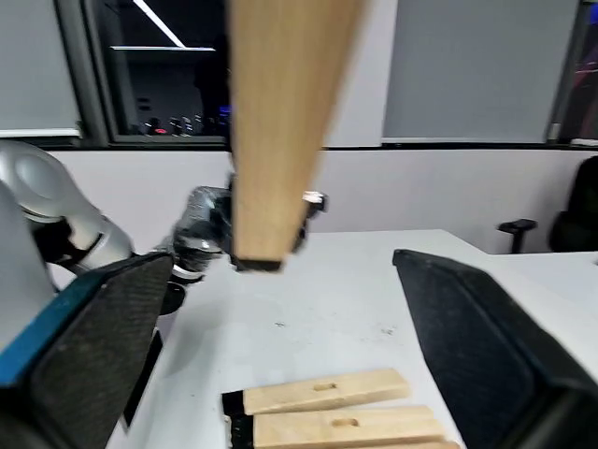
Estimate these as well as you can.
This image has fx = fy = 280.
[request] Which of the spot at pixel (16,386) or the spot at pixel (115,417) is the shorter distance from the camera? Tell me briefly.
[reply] The spot at pixel (16,386), by the look of it.
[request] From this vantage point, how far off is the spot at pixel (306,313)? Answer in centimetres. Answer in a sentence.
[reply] I'd say 52 cm.
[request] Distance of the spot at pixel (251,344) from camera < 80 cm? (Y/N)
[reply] Y
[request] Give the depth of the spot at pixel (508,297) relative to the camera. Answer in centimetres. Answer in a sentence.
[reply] I'd estimate 6 cm.
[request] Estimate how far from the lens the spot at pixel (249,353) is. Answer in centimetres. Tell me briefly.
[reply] Approximately 43 cm.
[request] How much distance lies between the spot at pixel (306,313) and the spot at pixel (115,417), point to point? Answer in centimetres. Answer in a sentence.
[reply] The distance is about 47 cm.
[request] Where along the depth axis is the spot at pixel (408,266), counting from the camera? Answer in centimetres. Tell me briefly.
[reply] 9 cm or so.
